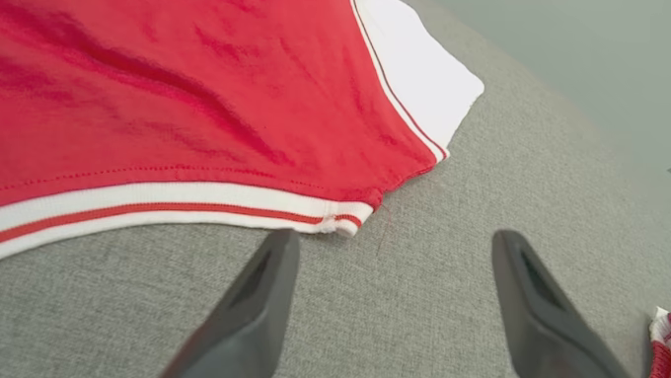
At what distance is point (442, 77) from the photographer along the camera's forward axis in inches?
11.82

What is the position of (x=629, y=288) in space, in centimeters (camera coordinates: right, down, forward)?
(19.5, 6.6, 30.0)

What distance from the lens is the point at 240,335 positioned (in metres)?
0.079

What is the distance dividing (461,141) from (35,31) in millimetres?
204

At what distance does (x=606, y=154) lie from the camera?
0.410m

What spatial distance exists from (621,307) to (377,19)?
23.4cm

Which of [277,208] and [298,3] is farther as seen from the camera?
[298,3]

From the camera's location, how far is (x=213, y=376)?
0.072 m

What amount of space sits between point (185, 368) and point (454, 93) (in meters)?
0.259

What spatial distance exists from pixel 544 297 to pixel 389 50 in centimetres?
21.9

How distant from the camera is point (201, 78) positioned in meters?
0.187

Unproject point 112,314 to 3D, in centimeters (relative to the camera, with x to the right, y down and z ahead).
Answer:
(-6.6, 3.8, 14.8)

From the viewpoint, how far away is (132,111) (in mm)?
173

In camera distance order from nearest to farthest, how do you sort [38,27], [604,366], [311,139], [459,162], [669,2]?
1. [604,366]
2. [38,27]
3. [311,139]
4. [459,162]
5. [669,2]

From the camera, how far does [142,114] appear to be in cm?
17.4

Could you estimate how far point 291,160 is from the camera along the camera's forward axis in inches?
7.79

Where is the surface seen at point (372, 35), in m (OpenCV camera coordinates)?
(0.021, -0.084, 0.271)

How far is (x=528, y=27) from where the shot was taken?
27.50 inches

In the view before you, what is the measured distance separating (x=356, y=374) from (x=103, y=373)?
0.084m

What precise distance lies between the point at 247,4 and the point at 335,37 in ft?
0.142

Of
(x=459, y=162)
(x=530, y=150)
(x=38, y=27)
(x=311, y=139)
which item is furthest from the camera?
(x=530, y=150)

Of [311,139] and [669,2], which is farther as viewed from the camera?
[669,2]

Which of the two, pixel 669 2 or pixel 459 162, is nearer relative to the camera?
pixel 459 162
